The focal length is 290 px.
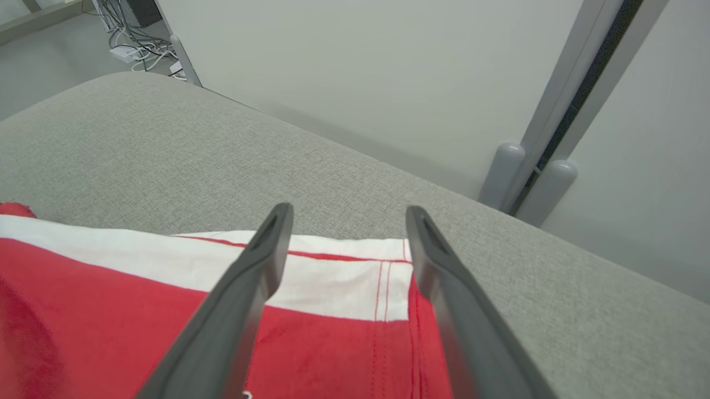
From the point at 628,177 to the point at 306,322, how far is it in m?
0.456

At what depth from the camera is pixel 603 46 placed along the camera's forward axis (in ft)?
1.030

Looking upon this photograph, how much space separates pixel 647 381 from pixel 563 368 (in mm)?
43

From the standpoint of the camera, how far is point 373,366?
0.137 m

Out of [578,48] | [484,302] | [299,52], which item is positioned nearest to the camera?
[484,302]

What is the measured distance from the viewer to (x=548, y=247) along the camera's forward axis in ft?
0.668

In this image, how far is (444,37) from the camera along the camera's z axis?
396 mm

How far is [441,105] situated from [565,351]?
394mm

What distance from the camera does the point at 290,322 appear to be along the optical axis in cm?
15.2

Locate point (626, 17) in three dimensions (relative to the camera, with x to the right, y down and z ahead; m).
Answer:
(0.283, -0.190, 0.285)

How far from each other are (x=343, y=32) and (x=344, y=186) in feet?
1.210

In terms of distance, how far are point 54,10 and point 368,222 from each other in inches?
109.40

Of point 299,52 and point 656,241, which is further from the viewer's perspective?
point 299,52

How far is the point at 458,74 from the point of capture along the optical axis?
1.371ft

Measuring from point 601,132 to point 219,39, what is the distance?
0.819 meters

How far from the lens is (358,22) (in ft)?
1.499

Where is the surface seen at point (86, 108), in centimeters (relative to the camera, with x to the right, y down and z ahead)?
(-34.0, -11.5, 34.6)

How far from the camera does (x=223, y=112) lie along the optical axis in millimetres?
332

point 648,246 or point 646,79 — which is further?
point 648,246

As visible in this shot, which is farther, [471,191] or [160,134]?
[471,191]

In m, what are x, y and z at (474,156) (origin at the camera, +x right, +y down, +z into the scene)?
(0.202, -0.075, 0.491)

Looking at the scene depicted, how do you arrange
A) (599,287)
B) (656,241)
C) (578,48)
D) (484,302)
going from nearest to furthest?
(484,302) < (599,287) < (578,48) < (656,241)

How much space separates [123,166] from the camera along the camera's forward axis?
10.10 inches
